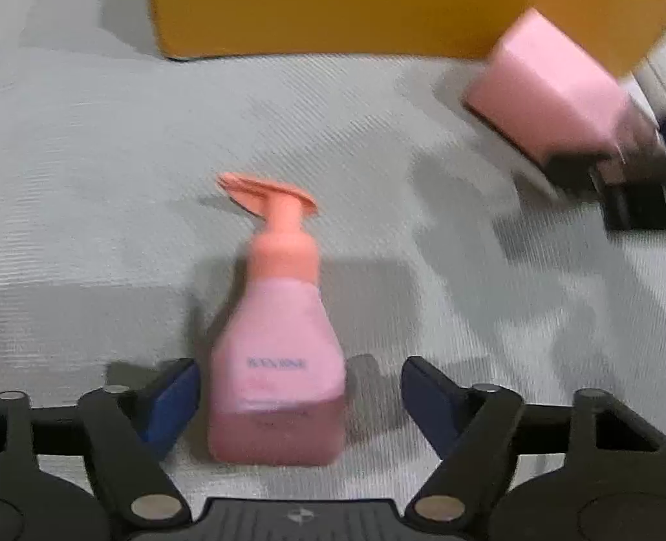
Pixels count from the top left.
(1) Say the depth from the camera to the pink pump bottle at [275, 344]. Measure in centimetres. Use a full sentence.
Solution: In camera coordinates, the pink pump bottle at [275, 344] has a depth of 13.2 centimeters.
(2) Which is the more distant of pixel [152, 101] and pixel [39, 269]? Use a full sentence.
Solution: From the camera's viewpoint, the farther of pixel [152, 101] and pixel [39, 269] is pixel [152, 101].
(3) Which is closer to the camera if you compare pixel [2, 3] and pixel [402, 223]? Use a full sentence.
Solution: The nearer to the camera, of pixel [2, 3] and pixel [402, 223], is pixel [402, 223].
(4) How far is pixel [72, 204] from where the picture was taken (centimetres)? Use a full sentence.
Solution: The distance from the camera to pixel [72, 204] is 19.7 centimeters.
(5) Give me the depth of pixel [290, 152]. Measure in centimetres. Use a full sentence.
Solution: The range from the camera to pixel [290, 152] is 21.7 centimeters.
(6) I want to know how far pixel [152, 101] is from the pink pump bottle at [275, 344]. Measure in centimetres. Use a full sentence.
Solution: Between pixel [152, 101] and the pink pump bottle at [275, 344], the distance is 15.5 centimeters.
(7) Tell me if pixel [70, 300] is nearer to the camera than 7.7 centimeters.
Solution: Nope
